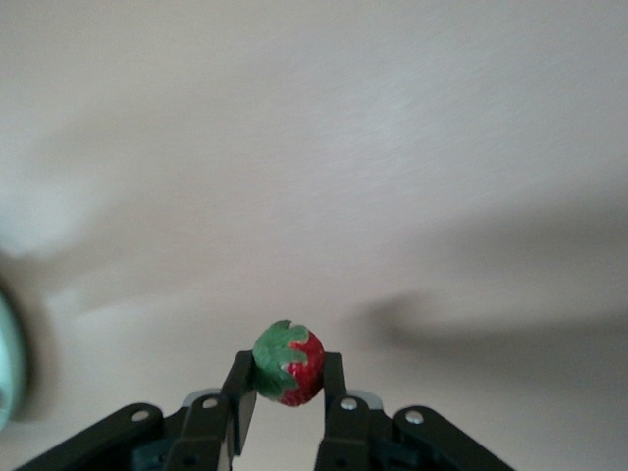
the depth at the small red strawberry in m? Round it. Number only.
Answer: 0.14
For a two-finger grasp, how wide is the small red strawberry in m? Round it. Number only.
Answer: 0.03
